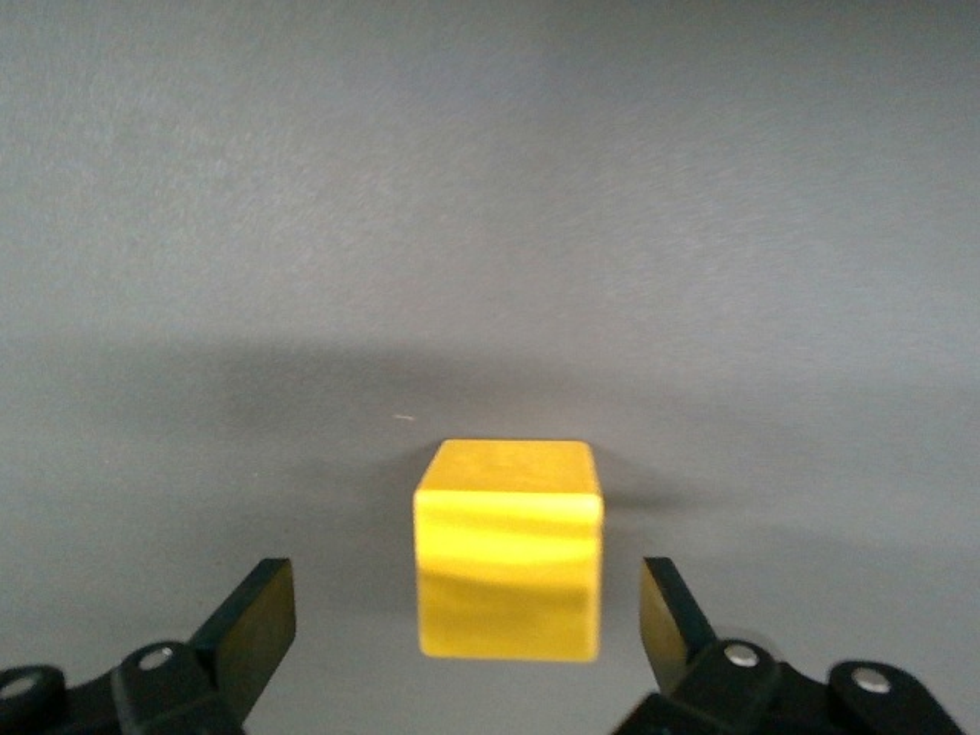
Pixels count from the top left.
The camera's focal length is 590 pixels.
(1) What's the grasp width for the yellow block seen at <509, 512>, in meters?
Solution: Looks like 0.049 meters.
